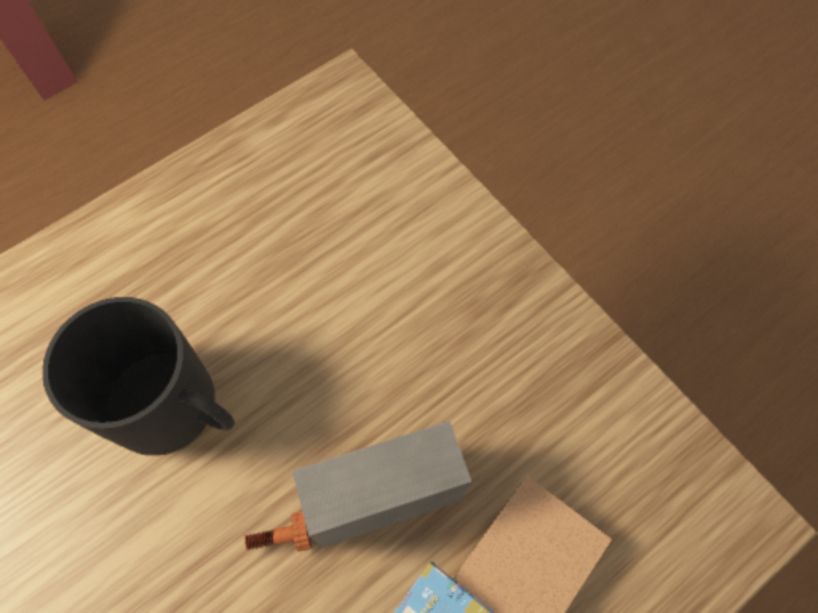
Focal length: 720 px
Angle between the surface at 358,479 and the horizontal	0°
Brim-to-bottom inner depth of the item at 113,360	10.4 cm
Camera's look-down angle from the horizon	67°
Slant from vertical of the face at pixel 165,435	2°
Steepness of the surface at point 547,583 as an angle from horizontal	0°
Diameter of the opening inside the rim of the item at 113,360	9.0 cm
